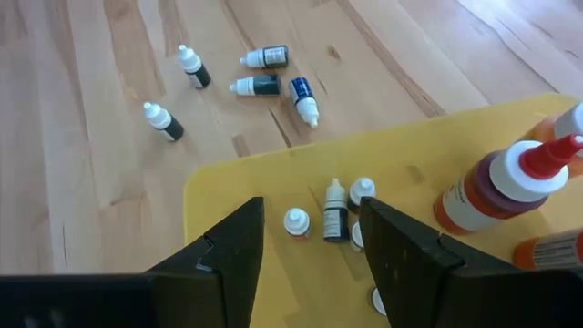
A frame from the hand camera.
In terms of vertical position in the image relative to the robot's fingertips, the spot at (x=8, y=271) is further down.
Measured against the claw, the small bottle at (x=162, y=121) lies left.
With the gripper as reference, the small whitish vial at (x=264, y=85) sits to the left.
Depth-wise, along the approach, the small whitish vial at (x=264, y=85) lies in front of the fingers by 19 centimetres.
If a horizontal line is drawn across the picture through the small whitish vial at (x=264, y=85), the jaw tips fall below it.
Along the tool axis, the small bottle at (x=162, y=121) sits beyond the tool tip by 15 centimetres.
